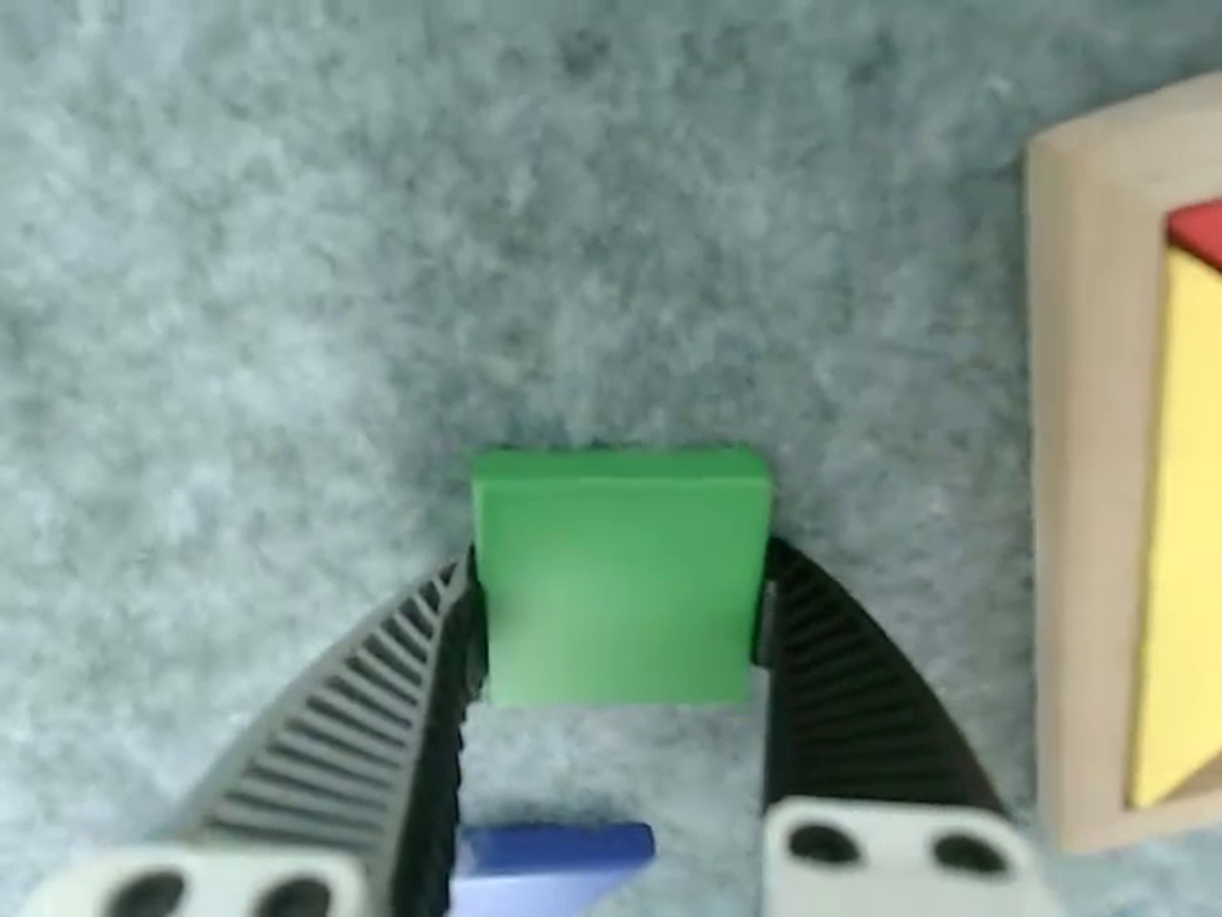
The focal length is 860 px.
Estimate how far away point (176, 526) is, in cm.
11.2
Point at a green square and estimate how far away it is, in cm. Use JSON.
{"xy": [615, 610], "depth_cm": 11.2}
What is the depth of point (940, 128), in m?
0.09
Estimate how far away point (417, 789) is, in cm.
8.3
